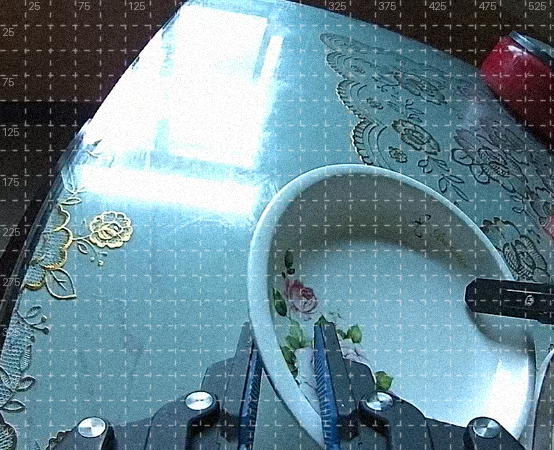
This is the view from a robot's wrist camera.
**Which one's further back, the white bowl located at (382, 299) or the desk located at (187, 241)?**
desk

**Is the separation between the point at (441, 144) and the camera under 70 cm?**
yes

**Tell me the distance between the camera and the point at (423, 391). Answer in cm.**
13.3

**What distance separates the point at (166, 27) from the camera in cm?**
39.6

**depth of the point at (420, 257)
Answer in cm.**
18.0

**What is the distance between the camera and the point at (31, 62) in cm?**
116.3

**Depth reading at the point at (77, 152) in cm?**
21.4

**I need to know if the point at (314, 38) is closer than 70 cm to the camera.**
yes

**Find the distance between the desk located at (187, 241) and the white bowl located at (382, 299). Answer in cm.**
10.7

